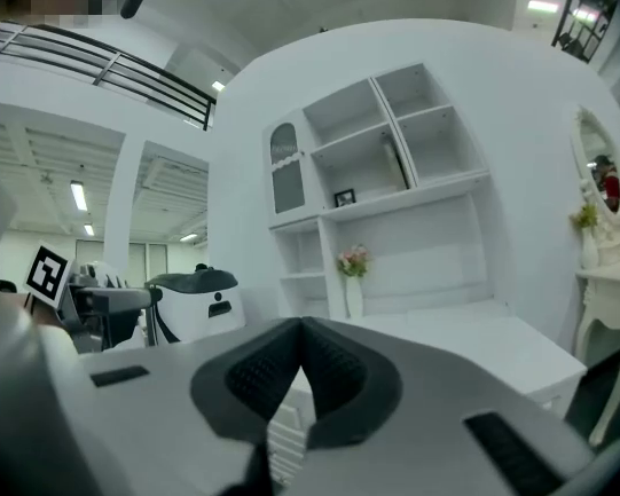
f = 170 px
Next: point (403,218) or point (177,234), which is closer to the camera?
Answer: point (403,218)
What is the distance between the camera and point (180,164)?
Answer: 1761 mm
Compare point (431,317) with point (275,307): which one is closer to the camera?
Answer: point (431,317)
